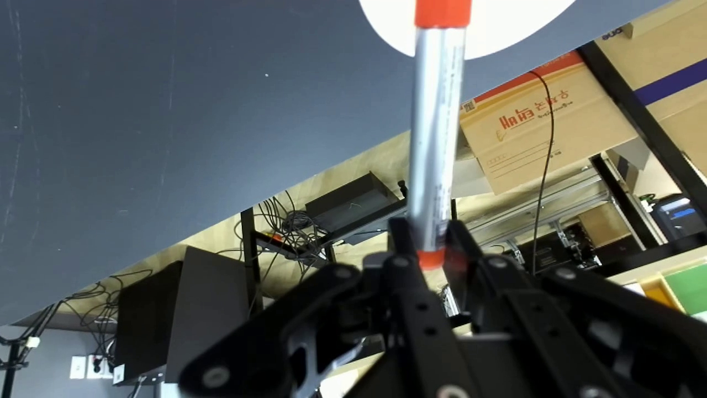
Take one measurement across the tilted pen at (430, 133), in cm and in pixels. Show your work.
Actual size ≈ 1.6 cm
Edges: (411, 132), (455, 135)
Size in the image = √((455 − 411)² + (135 − 132)²) = 44 px
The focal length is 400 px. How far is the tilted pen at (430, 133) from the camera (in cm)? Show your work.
Depth = focal length × actual size ÷ size in the image = 400 × 1.6 ÷ 44 = 14.5 cm
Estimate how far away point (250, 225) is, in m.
1.709
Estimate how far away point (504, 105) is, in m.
1.292
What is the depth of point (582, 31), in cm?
30.9
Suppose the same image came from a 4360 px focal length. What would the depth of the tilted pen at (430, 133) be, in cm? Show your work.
Depth = focal length × actual size ÷ size in the image = 4360 × 1.6 ÷ 44 = 158.5 cm
